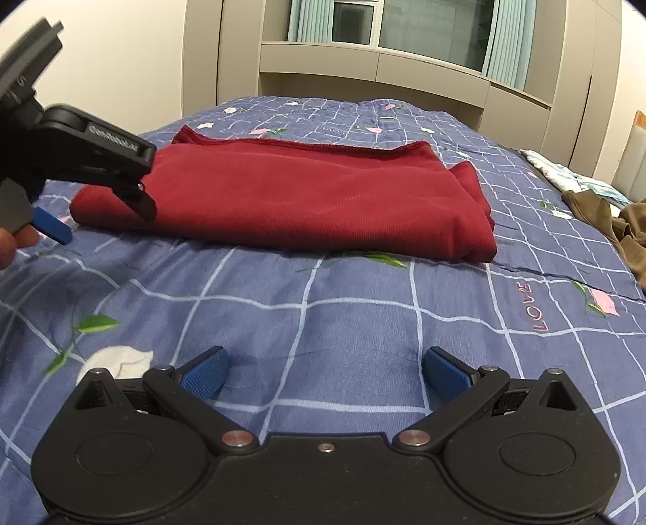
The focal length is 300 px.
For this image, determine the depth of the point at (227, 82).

The depth is 146.9 cm.

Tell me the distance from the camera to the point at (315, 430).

Its depth is about 10.2 cm.

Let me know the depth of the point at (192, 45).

Somewhere near 131.2 cm.

